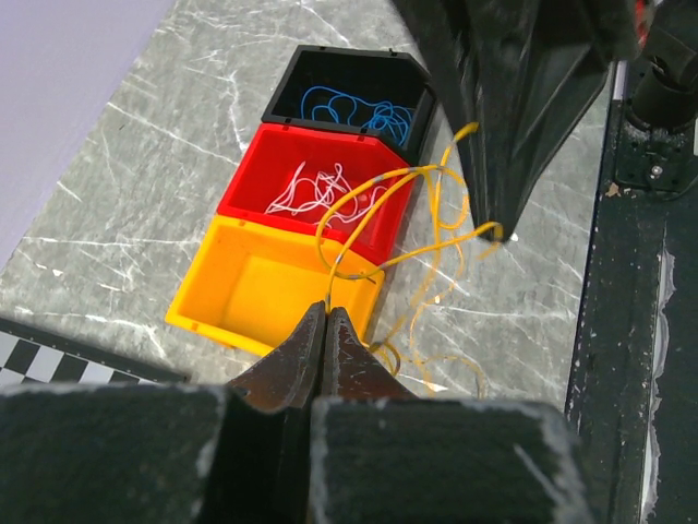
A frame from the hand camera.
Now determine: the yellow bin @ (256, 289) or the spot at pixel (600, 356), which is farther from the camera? the yellow bin @ (256, 289)
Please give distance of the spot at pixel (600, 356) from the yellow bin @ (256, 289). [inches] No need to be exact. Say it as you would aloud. fourteen inches
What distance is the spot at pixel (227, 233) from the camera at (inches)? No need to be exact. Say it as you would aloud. eighteen inches
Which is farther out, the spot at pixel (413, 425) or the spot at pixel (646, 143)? the spot at pixel (646, 143)
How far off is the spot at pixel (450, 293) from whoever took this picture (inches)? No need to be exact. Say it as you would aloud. seventeen inches
